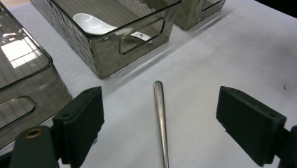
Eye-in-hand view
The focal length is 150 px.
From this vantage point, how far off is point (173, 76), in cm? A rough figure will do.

Roughly 24 cm

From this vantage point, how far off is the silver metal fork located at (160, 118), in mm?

Roughly 197 mm

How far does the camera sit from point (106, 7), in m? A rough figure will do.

Roughly 0.32 m

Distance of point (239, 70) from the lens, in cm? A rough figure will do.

Roughly 27 cm

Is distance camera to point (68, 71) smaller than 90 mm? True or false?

False

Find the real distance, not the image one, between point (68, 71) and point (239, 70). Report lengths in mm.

Roughly 282 mm

